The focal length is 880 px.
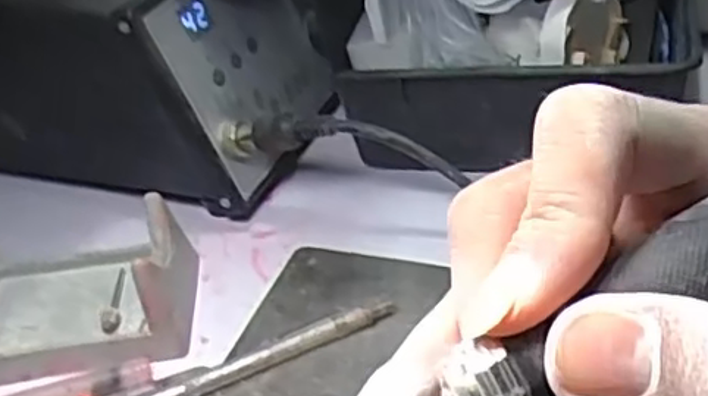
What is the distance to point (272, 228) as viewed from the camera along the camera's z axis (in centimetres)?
42.9

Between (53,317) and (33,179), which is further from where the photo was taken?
(33,179)

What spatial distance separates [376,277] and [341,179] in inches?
3.15

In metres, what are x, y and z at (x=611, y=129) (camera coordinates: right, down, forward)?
(0.046, -0.012, 0.155)

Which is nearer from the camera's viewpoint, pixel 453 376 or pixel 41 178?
pixel 453 376

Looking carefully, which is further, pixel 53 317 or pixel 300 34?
pixel 300 34

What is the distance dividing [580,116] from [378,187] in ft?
0.956

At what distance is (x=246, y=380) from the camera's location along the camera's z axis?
0.348 m

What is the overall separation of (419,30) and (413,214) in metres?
0.090

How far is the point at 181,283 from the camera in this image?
383 mm

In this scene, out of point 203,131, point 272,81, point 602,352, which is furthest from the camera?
point 272,81

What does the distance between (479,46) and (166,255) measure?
164 millimetres

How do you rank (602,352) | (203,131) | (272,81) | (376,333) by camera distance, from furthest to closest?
(272,81) → (203,131) → (376,333) → (602,352)

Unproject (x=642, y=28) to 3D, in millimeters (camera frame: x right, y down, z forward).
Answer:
(155, -91, 459)

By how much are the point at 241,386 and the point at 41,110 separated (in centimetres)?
18.3

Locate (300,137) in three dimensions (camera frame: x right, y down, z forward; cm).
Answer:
(-2.4, -2.8, 39.9)

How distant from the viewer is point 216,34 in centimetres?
42.2

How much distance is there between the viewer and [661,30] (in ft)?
1.516

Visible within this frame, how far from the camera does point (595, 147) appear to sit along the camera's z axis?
15.4 cm

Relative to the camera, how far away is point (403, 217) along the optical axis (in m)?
0.424

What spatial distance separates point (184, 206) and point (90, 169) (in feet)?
0.166

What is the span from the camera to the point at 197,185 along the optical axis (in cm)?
42.6

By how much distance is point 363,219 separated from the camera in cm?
42.6
